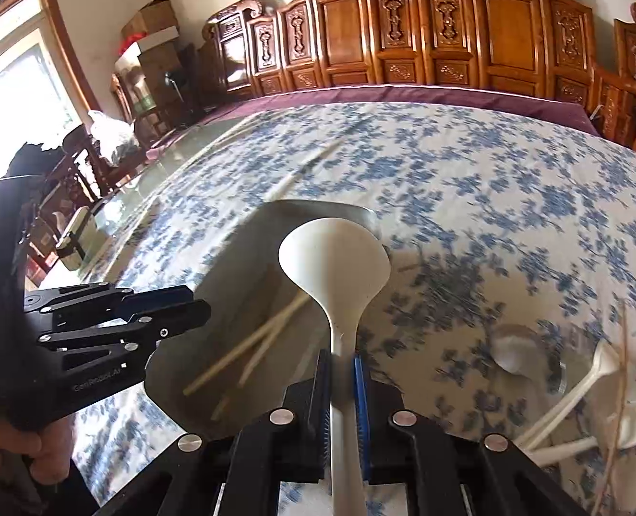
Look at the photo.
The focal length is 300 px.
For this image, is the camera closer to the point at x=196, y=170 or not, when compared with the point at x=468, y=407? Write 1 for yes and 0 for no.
0
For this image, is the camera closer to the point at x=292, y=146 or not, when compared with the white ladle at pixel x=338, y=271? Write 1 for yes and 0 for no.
0
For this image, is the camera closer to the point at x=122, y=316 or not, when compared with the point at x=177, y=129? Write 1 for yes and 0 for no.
1
